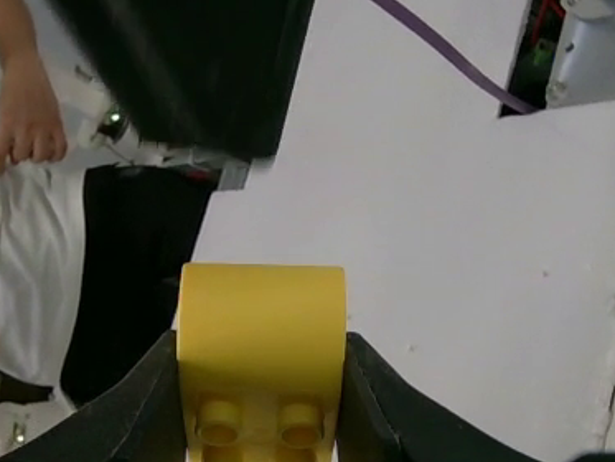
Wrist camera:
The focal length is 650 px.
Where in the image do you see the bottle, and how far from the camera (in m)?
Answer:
no bottle in view
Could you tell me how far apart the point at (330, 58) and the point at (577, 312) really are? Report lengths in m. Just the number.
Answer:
0.432
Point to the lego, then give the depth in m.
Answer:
(262, 348), 0.119 metres
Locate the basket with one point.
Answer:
basket not visible
